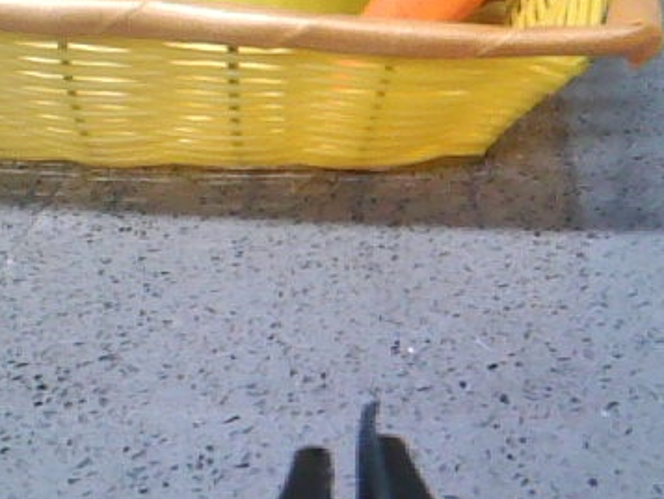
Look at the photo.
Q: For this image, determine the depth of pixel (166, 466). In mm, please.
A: 194 millimetres
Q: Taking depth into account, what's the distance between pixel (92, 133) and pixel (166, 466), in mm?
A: 122 millimetres
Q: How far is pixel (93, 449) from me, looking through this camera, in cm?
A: 19.9 centimetres
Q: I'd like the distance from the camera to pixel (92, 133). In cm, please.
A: 27.7 centimetres
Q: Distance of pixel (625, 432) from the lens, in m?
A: 0.199 metres
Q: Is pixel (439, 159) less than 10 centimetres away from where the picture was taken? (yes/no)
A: no
